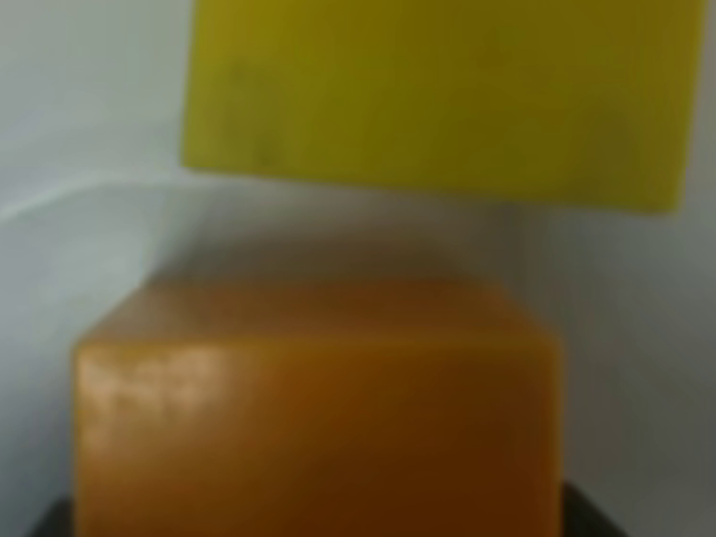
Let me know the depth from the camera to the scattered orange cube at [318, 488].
9.9 centimeters.
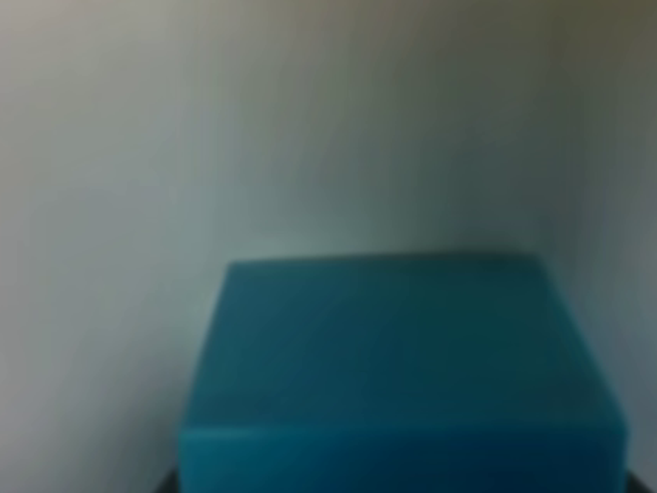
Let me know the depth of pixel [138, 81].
10.7 centimeters.
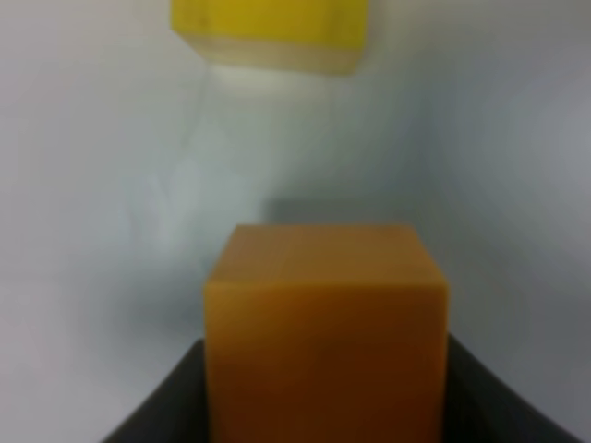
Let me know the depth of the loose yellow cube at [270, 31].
11.8 centimeters.
